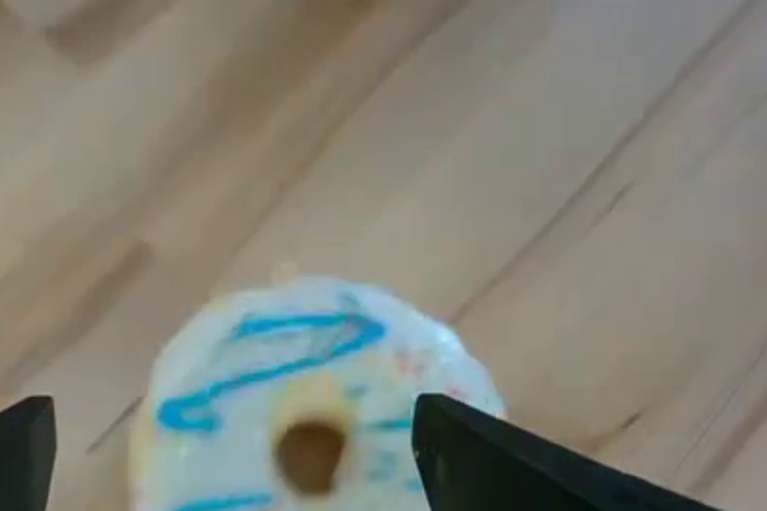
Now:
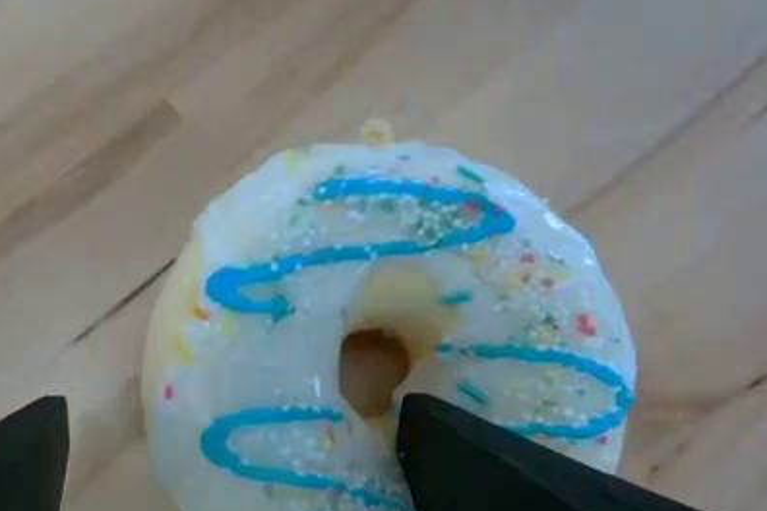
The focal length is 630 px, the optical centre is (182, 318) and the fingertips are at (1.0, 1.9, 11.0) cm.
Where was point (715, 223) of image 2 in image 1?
[581, 303]
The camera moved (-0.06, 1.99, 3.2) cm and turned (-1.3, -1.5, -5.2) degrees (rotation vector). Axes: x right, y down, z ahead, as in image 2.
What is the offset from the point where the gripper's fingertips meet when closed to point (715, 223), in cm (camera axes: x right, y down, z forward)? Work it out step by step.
Match in image 1: (581, 303)
Lens distortion: small
Without the rotation = (581, 303) rotated by (1.3, 1.5, 5.2) degrees = (605, 326)
Parallax in x = 605 - 715 = -110 px
Pixels from centre = 605 - 182 = 423 px
Depth = (focal length · move right - pixels from centre · move ahead) / parallax = (630 · (-0.06) - 423 · 3.2) / (-110) = (-37.8 - 1353.6) / (-110) = -1391.4 / (-110) = 12.6 cm
Right of the camera = (x - centre x) · depth / focal length = (715 - 182) · 12.6 / 630 = 10.7 cm
Down from the camera = (y - centre y) · depth / focal length = (223 - 318) · 12.6 / 630 = -1.9 cm
From the fingertips = (right, down, depth) - fingertips = (10.7, -1.9, 12.6) - (1.0, 1.9, 11.0) = (9.7, -3.8, 1.6) cm
Between the fingers? no
